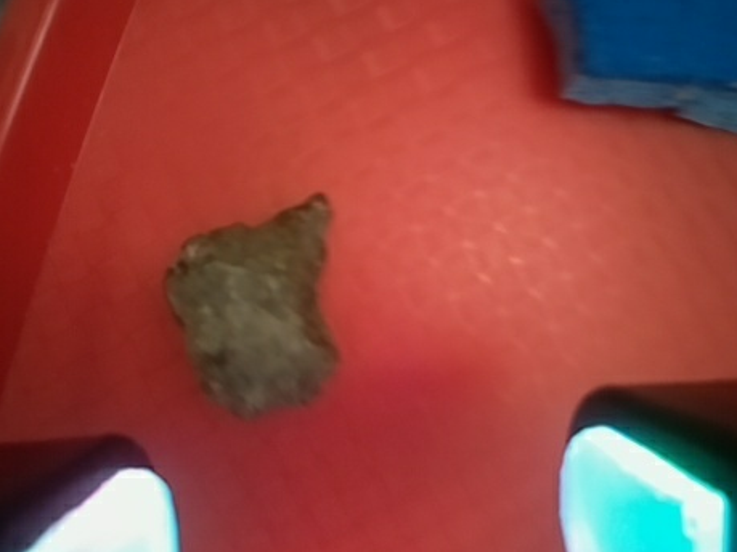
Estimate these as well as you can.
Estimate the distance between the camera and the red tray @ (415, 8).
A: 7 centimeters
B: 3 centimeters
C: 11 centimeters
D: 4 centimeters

C: 11 centimeters

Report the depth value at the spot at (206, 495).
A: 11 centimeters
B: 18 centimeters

A: 11 centimeters

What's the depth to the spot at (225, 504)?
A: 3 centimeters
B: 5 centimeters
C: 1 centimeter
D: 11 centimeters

D: 11 centimeters

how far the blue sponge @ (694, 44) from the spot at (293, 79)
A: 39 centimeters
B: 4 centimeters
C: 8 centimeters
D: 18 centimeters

C: 8 centimeters

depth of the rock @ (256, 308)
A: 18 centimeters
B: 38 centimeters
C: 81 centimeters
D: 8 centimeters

D: 8 centimeters

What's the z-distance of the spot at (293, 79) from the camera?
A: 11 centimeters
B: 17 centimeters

A: 11 centimeters

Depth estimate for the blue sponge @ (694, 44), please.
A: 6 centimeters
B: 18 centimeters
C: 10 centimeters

C: 10 centimeters

